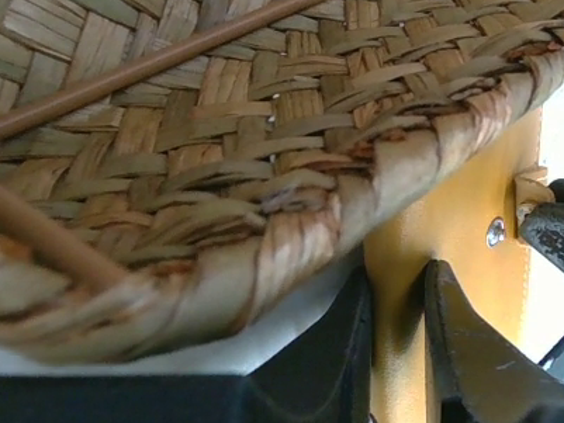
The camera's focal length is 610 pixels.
Looking at the point at (501, 186) and the point at (283, 65), the camera sits closer to the point at (283, 65).
Looking at the point at (417, 287) and the point at (135, 101), the camera sits closer to the point at (135, 101).
Looking at the point at (353, 0) and the point at (364, 111), the camera sits closer to the point at (364, 111).
The vector from the point at (501, 186) to the point at (417, 287) has a length of 38mm.
The camera is separated from the point at (280, 374) by 85mm.
Measured in 3D, the distance from the point at (364, 111) to the point at (283, 65) is 28mm.
